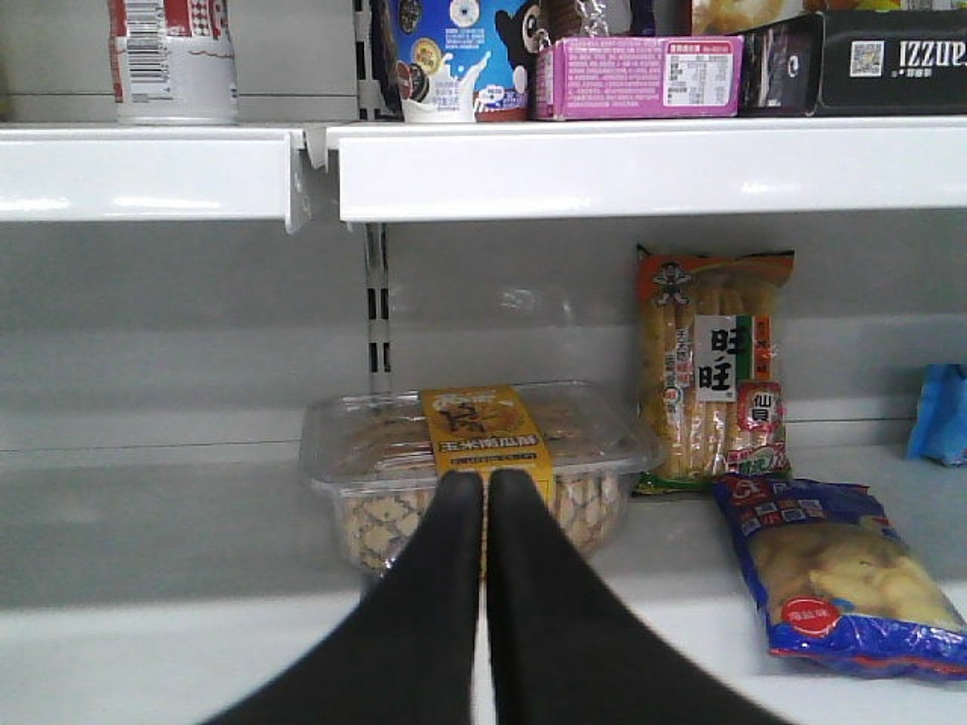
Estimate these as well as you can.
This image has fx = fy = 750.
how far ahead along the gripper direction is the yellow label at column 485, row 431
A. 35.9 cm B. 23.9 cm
A. 35.9 cm
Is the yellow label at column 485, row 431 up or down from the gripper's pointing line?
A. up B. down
B. down
